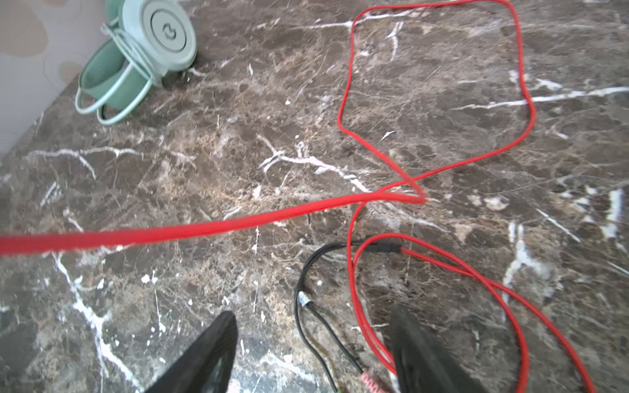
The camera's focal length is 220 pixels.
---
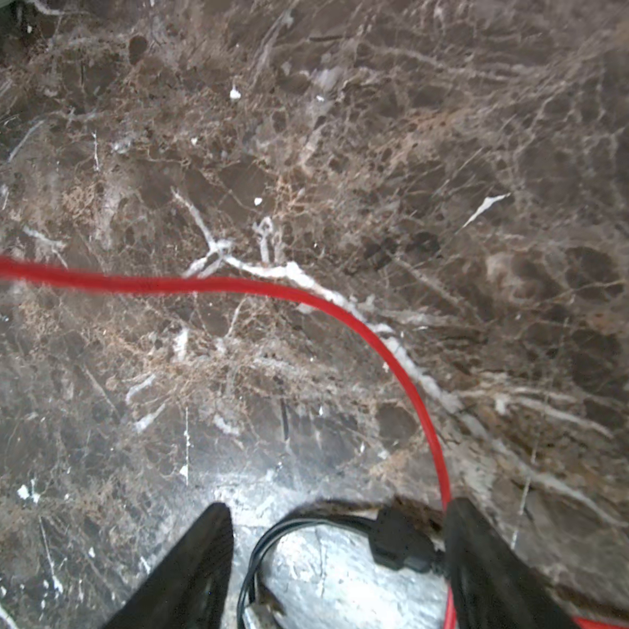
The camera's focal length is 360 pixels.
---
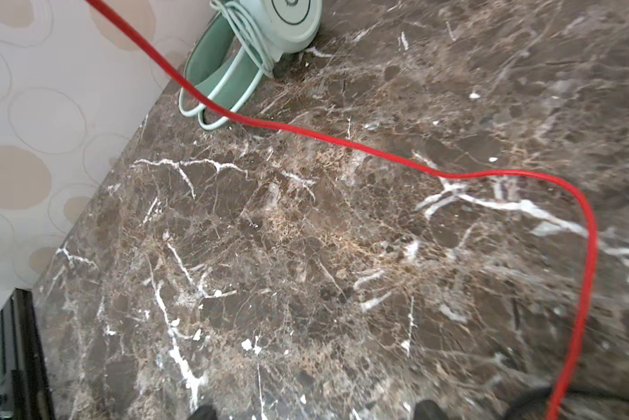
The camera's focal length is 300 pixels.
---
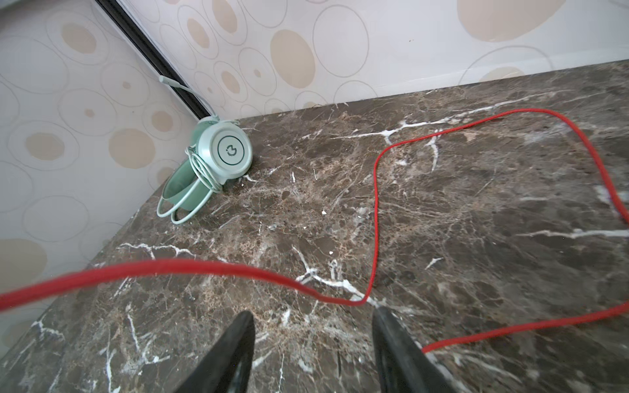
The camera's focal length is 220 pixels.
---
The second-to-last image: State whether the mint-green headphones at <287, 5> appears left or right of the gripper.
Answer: To grasp the mint-green headphones at <287, 5>, the jaws have to slide left.
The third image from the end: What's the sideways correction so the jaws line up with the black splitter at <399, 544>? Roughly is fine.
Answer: To be in line with the black splitter at <399, 544>, the fingertips should slide 2 centimetres right.
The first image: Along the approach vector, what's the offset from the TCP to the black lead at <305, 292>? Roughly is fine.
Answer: The gripper's remaining advance to be level with the black lead at <305, 292> is 7 centimetres.
